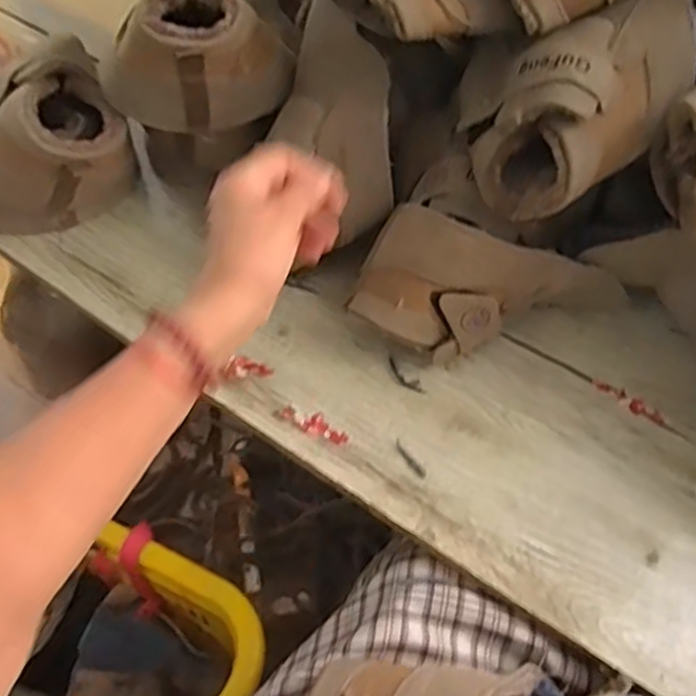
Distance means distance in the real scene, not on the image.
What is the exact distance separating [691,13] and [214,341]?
0.43 m

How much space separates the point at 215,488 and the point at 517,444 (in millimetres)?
680

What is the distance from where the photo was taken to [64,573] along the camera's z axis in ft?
1.30

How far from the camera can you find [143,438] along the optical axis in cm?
40.4

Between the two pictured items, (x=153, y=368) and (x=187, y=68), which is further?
(x=187, y=68)

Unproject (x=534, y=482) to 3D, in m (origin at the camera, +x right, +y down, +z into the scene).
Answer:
(0.157, 0.114, 0.572)

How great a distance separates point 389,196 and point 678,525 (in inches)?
14.67

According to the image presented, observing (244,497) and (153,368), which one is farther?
(244,497)

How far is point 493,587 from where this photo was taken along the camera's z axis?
1.703 feet

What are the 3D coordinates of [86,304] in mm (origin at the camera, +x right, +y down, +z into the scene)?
(-246, -41, 689)

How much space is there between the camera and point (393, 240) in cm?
58.5

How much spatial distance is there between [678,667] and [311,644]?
27.4cm

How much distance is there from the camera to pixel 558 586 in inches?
20.33

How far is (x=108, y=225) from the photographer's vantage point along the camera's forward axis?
75.4cm

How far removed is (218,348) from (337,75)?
0.32m

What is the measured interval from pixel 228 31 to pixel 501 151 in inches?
9.12

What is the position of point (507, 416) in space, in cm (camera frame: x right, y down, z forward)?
(14.3, 6.1, 60.8)

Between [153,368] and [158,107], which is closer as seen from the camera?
[153,368]

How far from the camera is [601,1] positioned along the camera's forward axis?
537 mm

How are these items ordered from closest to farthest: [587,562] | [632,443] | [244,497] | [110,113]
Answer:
[587,562]
[632,443]
[110,113]
[244,497]

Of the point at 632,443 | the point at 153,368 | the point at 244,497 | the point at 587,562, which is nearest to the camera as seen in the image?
the point at 153,368

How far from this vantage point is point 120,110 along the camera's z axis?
646 mm

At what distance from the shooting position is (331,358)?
0.65 metres
